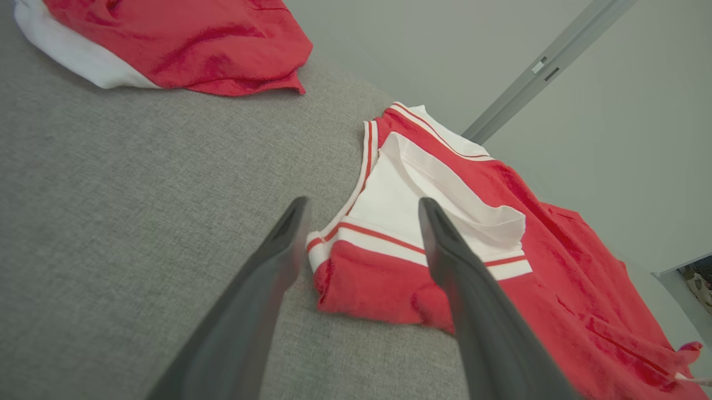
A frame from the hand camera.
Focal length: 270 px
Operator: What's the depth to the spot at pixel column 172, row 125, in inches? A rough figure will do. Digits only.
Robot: 6
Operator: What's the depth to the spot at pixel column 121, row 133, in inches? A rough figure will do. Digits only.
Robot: 5
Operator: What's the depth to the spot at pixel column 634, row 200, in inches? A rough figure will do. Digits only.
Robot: 28
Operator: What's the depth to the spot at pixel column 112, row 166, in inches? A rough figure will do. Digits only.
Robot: 5
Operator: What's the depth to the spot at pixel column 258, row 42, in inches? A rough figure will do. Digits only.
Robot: 9
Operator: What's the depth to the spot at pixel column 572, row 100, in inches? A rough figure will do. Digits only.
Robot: 23
